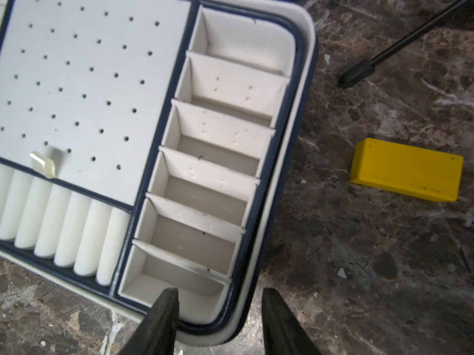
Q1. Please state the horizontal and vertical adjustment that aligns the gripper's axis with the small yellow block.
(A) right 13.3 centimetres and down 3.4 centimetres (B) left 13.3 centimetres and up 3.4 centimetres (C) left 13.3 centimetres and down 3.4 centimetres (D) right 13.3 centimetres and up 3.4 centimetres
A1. D

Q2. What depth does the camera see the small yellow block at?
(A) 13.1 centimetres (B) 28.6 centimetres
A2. A

